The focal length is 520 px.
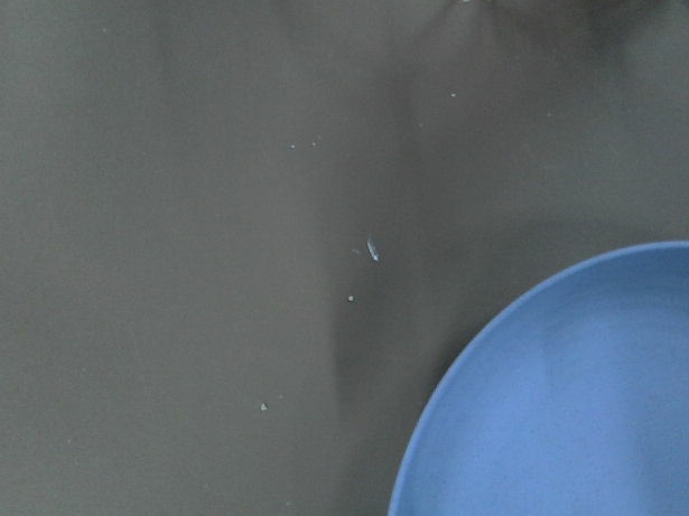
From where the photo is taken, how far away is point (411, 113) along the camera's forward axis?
210 mm

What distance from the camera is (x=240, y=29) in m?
0.204

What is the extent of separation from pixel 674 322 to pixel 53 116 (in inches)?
10.16

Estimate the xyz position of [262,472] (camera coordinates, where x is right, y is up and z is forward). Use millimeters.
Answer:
(-31, -81, 195)

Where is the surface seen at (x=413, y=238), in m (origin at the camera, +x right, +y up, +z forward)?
(0.028, 0.008, 0.207)

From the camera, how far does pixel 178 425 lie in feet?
0.634

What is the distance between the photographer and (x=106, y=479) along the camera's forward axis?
18.9cm

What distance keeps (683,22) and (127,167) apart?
24.2cm

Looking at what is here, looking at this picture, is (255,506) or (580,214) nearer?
(255,506)

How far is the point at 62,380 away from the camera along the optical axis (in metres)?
0.190

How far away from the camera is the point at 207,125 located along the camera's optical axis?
200mm

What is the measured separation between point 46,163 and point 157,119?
0.043 metres

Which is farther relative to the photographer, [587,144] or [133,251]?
[587,144]

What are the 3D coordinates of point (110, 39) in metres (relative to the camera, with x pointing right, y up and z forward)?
(-0.089, 0.083, 0.198)

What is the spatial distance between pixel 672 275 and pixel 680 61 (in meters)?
0.097

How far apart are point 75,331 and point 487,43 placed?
19.7 centimetres

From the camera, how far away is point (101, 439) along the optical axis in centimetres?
19.0

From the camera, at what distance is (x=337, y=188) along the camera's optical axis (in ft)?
0.671

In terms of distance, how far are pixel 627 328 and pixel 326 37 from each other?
0.170m

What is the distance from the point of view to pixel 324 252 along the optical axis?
0.203 meters
